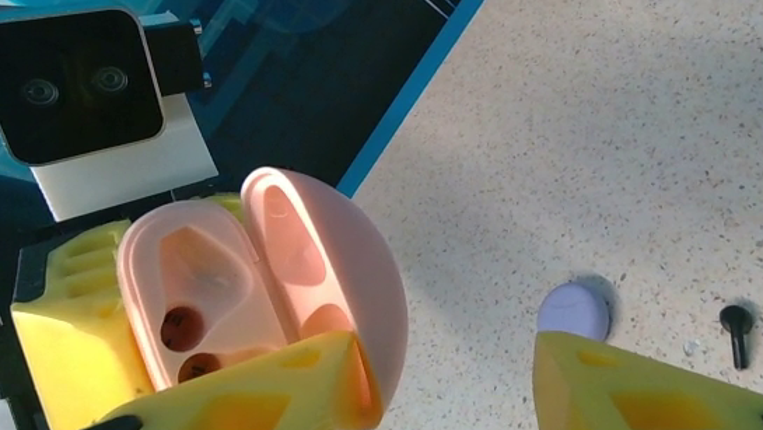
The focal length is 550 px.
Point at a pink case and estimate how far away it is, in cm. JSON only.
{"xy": [220, 292], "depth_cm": 9.7}
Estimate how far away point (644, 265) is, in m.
0.35
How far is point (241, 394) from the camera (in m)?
0.07
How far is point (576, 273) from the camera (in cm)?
38.8
